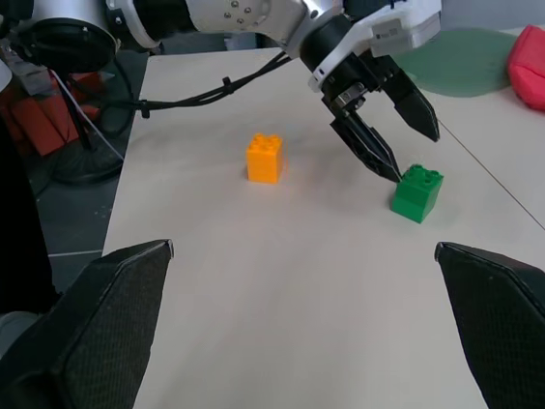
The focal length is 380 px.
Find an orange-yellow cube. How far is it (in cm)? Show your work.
Location: (265, 157)
Opposite edges: (265, 135), (265, 182)
Size in pixels = 182 - 135 = 47 px
True size ≈ 4.6 cm
Depth = focal length * true size / size in pixels = 380 * 4.6 / 47 = 37.2 cm
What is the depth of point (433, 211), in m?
0.357
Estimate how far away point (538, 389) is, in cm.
6.3
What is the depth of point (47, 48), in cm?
29.5
